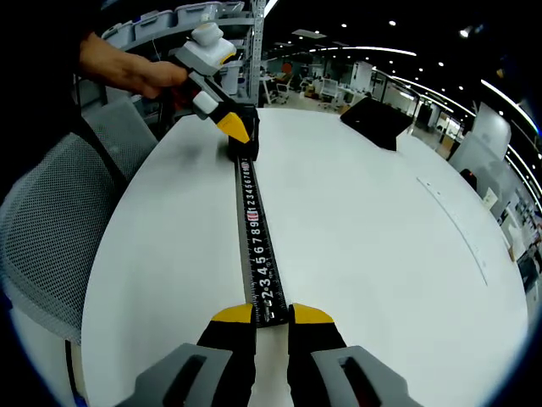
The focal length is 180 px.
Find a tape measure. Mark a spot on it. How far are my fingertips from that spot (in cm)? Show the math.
Where the fingertips would meet: at (278, 297), depth: about 12.5 cm
Tape measure: at (260, 270), depth: about 13.5 cm
Forward = object depth - fingertip depth = 13.5 - 12.5 = 1.0 cm
Right of the fingertips: about -1.4 cm
Down from the fingertips: about -1.8 cm
Straight-line distance = sqrt(forward^2 + right^2 + down^2) = sqrt(1.0^2 + (-1.4)^2 + (-1.8)^2) = 2.5 cm
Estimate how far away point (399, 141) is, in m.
0.504
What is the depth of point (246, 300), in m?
0.129
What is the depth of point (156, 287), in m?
0.126
